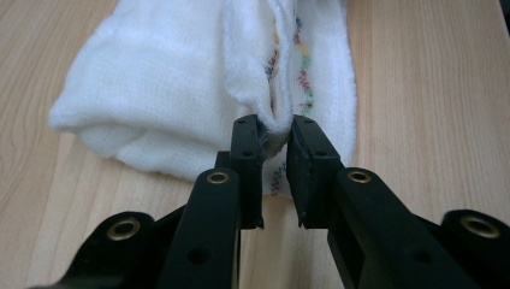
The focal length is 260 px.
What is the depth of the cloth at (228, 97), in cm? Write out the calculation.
Physical size ≈ 13.2 cm
Edge pixels: (59, 97), (355, 97)
Apparent size = 355 - 59 = 296 px
Depth = focal length × physical size / apparent size = 260 × 13.2 / 296 = 11.6 cm
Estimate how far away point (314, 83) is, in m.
0.129
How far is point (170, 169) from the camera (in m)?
0.107
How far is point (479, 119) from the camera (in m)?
0.139
